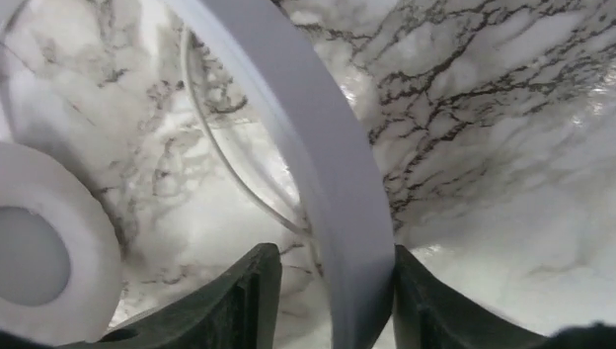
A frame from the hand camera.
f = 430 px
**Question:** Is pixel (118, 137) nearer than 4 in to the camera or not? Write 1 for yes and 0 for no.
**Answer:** 0

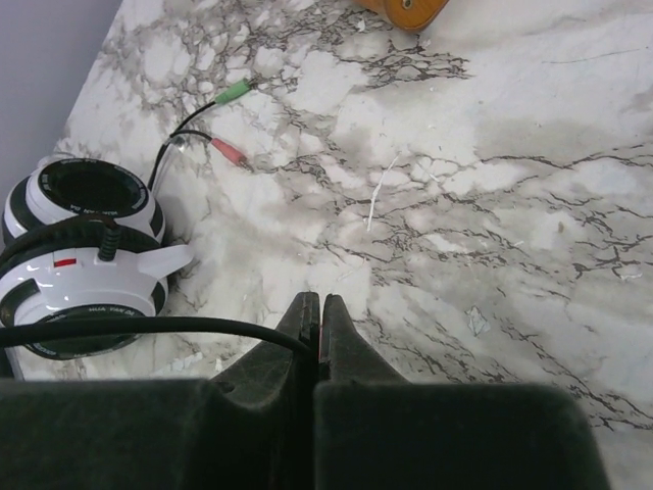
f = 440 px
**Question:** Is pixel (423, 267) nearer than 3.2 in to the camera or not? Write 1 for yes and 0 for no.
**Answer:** 0

